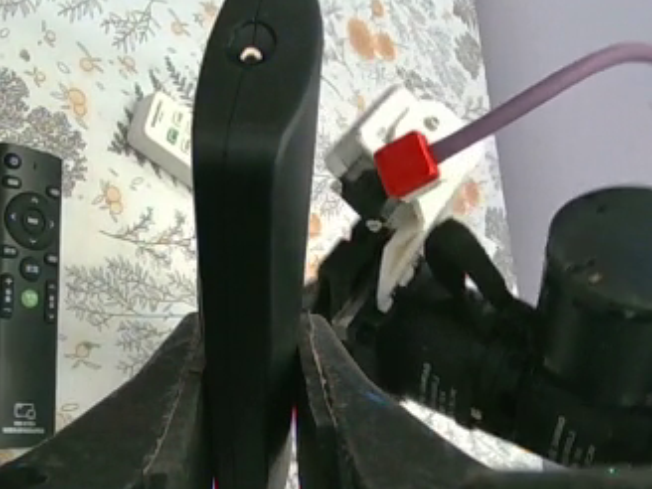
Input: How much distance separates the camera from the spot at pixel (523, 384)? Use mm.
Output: 311 millimetres
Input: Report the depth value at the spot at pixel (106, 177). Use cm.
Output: 44.3 centimetres
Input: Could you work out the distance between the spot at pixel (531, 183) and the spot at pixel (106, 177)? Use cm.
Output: 58.3 centimetres
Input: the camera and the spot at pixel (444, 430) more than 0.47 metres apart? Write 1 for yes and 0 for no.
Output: 1
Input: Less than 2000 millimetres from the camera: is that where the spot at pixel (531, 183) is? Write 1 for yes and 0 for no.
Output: 1
